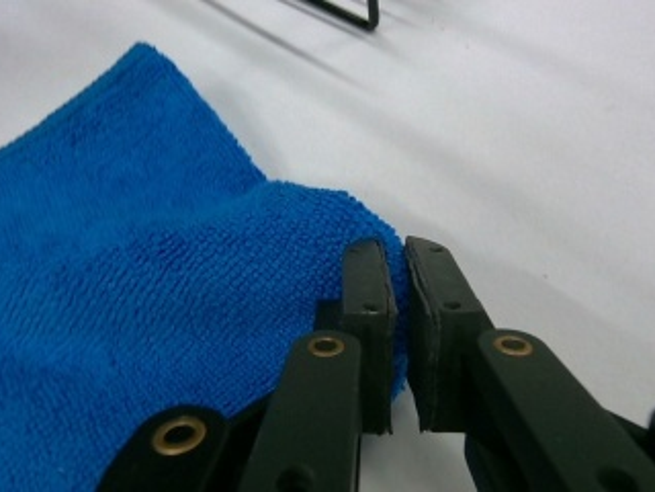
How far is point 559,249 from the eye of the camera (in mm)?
130

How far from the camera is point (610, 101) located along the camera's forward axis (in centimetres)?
15.2

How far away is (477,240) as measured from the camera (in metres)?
0.136

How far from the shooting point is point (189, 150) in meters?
0.144

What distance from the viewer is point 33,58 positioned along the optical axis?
0.695 ft

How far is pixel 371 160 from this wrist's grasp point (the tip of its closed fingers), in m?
0.057

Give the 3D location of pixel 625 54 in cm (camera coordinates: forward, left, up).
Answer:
(16.0, -11.2, 7.2)

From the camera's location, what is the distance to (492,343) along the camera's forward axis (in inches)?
2.64

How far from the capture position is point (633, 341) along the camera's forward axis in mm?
115

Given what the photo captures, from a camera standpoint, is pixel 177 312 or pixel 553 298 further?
pixel 553 298

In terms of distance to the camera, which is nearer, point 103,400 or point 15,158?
point 103,400

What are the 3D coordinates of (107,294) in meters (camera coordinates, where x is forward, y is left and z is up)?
(0.105, 0.050, -0.011)

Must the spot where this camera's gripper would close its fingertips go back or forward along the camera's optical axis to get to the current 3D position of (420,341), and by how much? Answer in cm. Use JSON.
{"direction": "back", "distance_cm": 3.0}

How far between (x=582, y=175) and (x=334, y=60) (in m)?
0.104

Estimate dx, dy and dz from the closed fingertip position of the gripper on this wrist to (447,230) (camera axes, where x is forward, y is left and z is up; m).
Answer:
(0.027, -0.023, 0.011)

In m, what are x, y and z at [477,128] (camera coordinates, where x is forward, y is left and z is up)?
(0.155, -0.054, 0.042)

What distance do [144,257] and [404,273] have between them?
0.197 feet

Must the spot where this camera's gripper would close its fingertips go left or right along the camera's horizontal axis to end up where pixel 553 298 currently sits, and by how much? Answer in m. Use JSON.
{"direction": "right", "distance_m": 0.050}

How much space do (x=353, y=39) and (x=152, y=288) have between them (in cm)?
13.6

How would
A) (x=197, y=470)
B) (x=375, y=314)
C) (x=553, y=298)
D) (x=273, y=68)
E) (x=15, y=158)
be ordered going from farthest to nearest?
(x=273, y=68), (x=15, y=158), (x=553, y=298), (x=375, y=314), (x=197, y=470)

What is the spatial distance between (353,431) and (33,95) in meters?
0.215

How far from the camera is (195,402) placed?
0.097 metres

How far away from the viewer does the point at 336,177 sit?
15.4 cm

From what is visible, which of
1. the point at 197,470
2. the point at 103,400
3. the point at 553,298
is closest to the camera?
the point at 197,470

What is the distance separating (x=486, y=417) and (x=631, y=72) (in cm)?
15.4

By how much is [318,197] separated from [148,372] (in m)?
0.055

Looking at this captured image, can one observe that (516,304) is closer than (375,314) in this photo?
No
